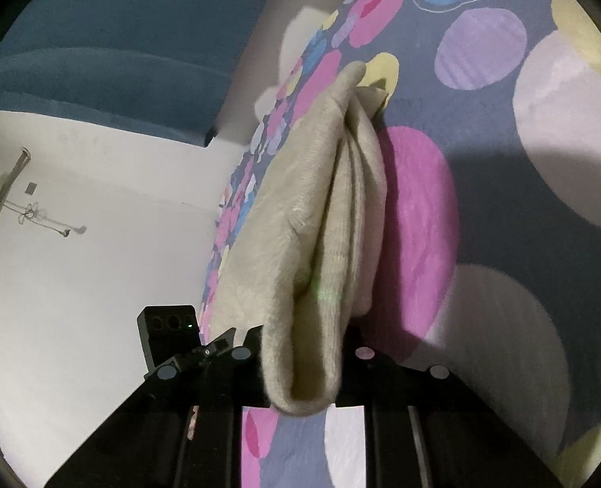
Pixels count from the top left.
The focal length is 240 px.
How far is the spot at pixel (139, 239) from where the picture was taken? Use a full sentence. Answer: The spot at pixel (139, 239) is at a depth of 1088 mm.
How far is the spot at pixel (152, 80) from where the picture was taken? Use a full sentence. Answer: The spot at pixel (152, 80) is at a depth of 479 mm.
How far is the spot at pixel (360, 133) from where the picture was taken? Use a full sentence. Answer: The spot at pixel (360, 133) is at a depth of 135 mm.
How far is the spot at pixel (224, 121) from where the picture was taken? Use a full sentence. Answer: The spot at pixel (224, 121) is at a depth of 758 mm.
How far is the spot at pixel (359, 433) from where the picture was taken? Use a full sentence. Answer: The spot at pixel (359, 433) is at a depth of 94 mm.
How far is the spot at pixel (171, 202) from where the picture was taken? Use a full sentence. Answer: The spot at pixel (171, 202) is at a depth of 1229 mm.
